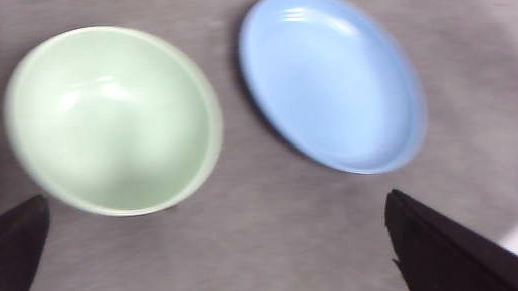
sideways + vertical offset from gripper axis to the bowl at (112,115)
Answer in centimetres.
8.3 centimeters left and 6.6 centimeters down
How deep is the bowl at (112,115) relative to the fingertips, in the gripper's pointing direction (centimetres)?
Approximately 21.8 centimeters
